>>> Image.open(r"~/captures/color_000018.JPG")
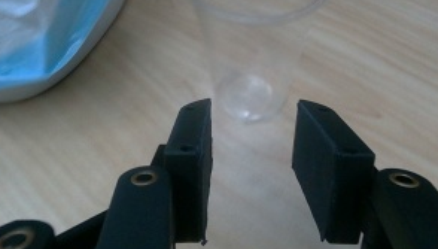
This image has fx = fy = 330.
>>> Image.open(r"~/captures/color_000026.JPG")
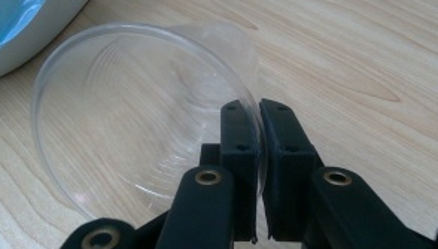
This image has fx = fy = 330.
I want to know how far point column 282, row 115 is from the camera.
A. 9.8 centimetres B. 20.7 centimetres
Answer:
A
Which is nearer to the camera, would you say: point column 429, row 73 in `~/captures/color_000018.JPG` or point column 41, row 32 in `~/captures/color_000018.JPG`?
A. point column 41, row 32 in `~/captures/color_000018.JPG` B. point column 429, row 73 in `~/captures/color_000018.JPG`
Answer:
A
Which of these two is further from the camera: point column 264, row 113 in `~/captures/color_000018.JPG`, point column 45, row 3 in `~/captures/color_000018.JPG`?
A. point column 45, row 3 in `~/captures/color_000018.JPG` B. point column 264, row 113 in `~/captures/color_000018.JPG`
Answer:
B
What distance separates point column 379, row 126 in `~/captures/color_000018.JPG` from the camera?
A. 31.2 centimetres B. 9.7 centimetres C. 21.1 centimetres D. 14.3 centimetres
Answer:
C
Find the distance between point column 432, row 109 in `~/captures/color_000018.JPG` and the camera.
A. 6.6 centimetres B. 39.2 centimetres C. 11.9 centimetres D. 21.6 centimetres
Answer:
D
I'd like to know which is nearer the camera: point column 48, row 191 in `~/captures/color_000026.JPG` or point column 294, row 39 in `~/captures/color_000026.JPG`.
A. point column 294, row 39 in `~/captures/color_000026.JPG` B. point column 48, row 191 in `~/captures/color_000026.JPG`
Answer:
B
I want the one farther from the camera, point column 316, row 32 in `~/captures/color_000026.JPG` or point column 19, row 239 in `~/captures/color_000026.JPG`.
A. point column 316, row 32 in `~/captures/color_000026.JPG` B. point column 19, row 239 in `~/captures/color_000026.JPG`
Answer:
A
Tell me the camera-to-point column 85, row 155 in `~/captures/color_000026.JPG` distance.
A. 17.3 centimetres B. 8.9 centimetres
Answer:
A
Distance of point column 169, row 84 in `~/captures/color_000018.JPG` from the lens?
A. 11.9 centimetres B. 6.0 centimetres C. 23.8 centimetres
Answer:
C
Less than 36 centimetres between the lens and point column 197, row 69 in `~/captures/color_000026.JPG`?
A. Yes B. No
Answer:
A
